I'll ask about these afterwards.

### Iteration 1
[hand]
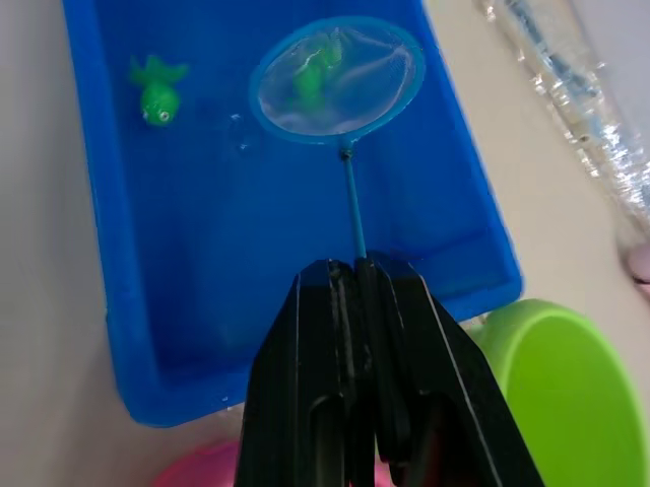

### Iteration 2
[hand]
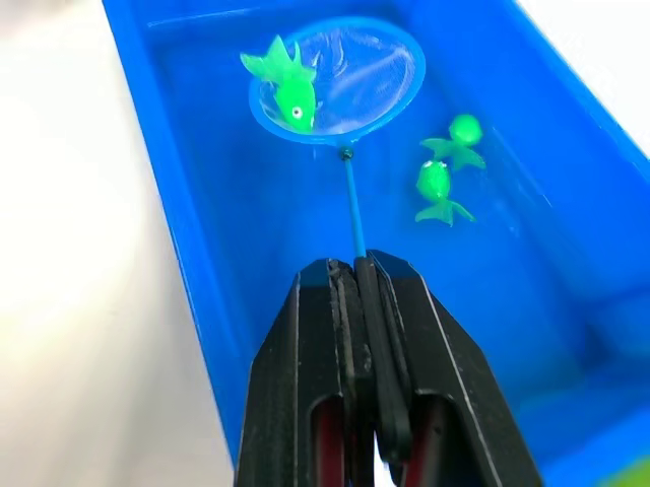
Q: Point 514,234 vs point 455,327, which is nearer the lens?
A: point 455,327
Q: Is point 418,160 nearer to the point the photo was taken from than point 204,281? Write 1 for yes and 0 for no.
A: 0
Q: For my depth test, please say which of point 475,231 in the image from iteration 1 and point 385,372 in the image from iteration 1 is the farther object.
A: point 475,231 in the image from iteration 1
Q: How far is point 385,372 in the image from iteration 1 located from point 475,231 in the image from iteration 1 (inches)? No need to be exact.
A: about 7 inches
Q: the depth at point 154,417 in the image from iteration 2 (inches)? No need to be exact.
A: about 7 inches
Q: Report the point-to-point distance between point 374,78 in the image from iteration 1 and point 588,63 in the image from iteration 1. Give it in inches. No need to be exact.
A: about 20 inches
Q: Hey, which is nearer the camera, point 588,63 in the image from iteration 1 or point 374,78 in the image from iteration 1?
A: point 374,78 in the image from iteration 1
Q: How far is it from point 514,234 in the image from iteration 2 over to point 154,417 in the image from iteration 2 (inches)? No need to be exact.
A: about 8 inches
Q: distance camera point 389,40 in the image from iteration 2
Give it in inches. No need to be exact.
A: about 7 inches
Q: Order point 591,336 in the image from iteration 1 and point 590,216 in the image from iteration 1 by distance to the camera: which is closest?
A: point 591,336 in the image from iteration 1
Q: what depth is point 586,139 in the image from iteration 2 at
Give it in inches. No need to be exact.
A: about 7 inches
